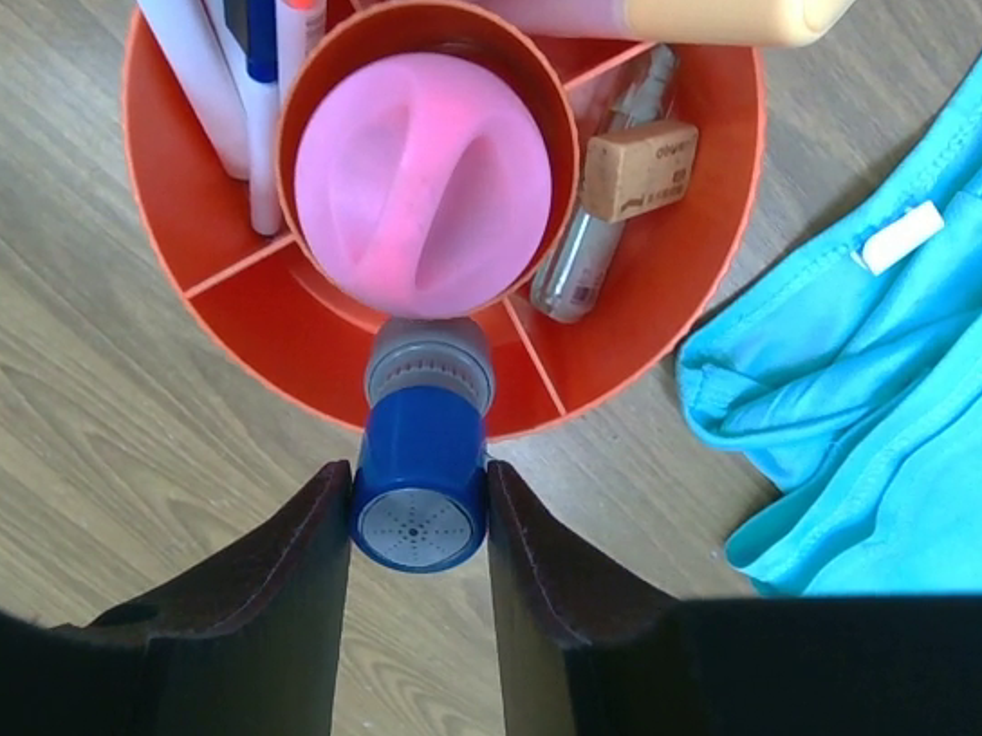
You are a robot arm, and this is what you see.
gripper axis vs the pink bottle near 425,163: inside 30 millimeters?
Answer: no
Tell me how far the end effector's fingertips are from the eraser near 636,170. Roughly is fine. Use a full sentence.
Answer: Measured from the fingertips, the eraser near 636,170 is 105 millimeters away.
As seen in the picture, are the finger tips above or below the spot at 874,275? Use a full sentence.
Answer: The finger tips appear below the spot at 874,275 in the picture.
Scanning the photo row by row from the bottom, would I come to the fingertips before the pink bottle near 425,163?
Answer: Yes.
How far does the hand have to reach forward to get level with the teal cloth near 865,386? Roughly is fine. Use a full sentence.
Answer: In the pointing direction, the distance still to close between the jaws and the teal cloth is 85 millimeters.
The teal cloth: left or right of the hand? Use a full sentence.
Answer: With respect to the fingers, the teal cloth is located on the right.
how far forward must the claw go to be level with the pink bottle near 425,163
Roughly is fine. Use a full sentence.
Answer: For the fingertips to be even with the pink bottle near 425,163, the arm must advance 9 millimeters.
